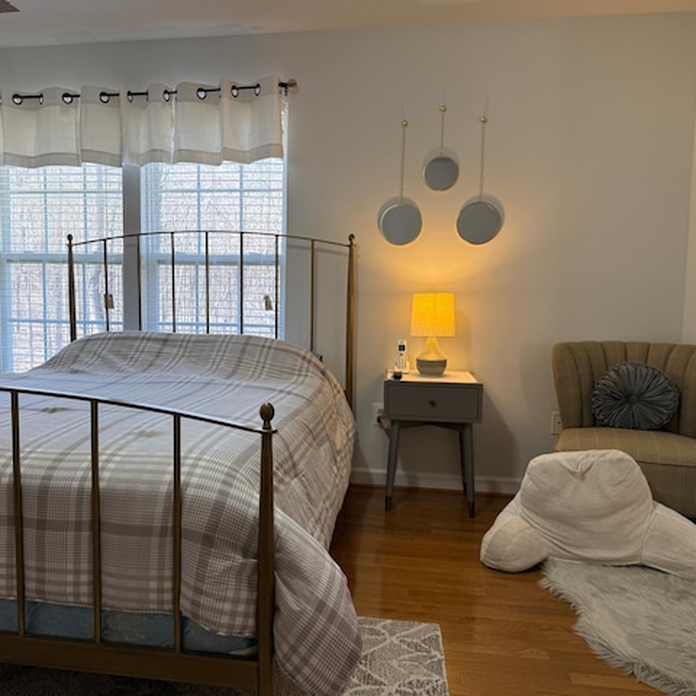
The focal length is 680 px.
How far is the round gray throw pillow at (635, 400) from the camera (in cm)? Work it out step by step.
Endpoints: (591, 398), (679, 398)
True size: about 37.8 cm
Size in pixels = 679 - 591 = 88 px
Depth = focal length * true size / size in pixels = 680 * 37.8 / 88 = 292.1 cm
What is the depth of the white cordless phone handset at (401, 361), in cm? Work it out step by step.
Endpoints: (404, 339), (398, 379)
True size: about 19.8 cm
Size in pixels = sqrt((404 - 398)^2 + (379 - 339)^2) = 40 px
Depth = focal length * true size / size in pixels = 680 * 19.8 / 40 = 336.6 cm
